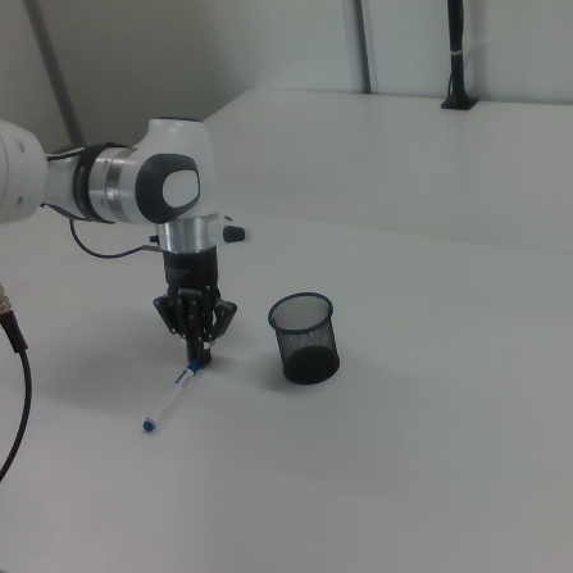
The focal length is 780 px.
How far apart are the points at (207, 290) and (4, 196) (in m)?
0.393
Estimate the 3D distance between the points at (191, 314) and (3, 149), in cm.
44.1
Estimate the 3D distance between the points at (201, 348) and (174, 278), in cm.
11.8
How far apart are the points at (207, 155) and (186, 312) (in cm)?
23.3
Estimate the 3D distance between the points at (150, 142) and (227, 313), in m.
0.262
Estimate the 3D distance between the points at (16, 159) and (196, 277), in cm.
37.4
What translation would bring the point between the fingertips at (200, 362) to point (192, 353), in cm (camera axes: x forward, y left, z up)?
-0.8, 1.0, 1.4
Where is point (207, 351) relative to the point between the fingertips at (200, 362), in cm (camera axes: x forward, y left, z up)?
-2.0, -1.3, 1.8
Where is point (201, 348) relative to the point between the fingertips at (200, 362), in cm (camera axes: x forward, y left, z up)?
-2.3, -0.6, 2.3
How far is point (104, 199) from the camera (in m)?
0.969
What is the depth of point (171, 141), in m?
1.005
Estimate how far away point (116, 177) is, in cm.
95.7
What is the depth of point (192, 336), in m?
1.150
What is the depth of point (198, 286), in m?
1.089
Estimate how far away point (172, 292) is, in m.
1.130
